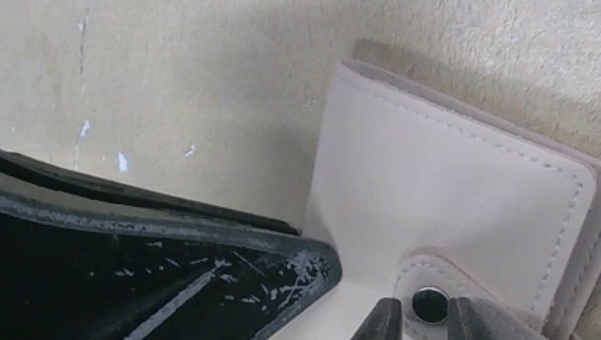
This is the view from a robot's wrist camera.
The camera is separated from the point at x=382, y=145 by 6.1 in.
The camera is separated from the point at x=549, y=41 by 5.4 in.
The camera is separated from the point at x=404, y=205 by 6.1 in.
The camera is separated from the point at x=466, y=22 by 5.9 in.
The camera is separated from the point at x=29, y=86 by 10.8 in.
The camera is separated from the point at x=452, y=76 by 6.1 in.
